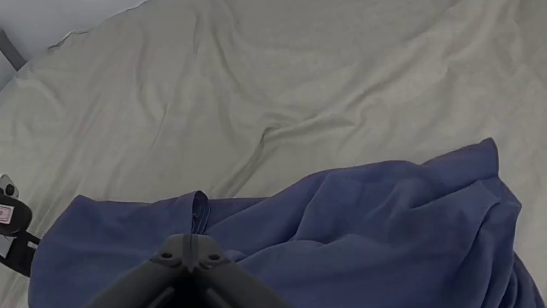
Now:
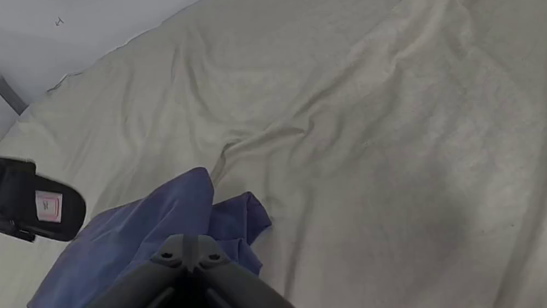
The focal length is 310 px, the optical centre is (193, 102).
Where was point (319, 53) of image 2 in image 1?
[365, 43]
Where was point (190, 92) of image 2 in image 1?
[218, 65]
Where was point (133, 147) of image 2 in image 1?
[152, 118]
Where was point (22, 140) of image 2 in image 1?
[19, 98]
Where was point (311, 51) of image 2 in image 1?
[356, 39]
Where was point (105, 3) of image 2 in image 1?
out of view
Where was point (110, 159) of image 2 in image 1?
[124, 129]
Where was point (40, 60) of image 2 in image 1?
[44, 15]
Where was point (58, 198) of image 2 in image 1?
moved
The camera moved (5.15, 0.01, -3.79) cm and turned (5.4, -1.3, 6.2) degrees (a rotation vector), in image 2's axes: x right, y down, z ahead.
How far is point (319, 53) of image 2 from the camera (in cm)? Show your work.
In image 1: (365, 43)
Lens distortion: too large to triangulate
Depth: about 39.8 cm
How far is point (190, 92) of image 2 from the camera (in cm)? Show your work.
In image 1: (218, 65)
Lens distortion: small
Without the rotation = (218, 65) rotated by (-5.4, 1.3, -6.2) degrees = (222, 91)
Shift in x = 222 - 190 = 32 px
Pixels from centre = 222 - 193 = 29 px
Depth = (focal length * move right - pixels from centre * move ahead) / shift = (310 * 5.15 - 29 * (-3.79)) / 32 = (1596.5 - (-109.91)) / 32 = 1706.41 / 32 = 53.3 cm
